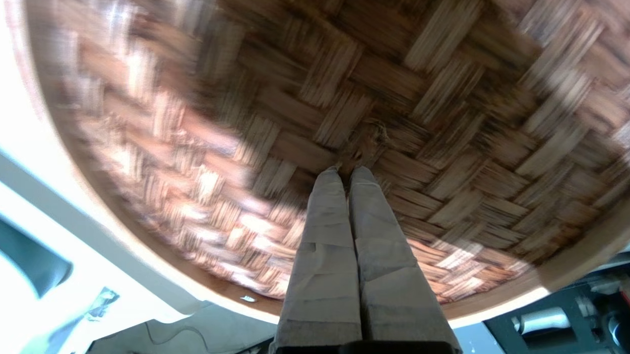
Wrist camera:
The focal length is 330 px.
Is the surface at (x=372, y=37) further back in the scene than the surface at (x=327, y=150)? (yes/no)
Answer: no
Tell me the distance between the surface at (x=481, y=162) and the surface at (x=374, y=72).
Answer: 6 centimeters or so.
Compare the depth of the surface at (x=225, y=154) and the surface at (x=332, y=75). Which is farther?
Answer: The surface at (x=225, y=154) is farther.
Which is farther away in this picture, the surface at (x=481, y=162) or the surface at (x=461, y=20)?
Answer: The surface at (x=481, y=162) is farther.
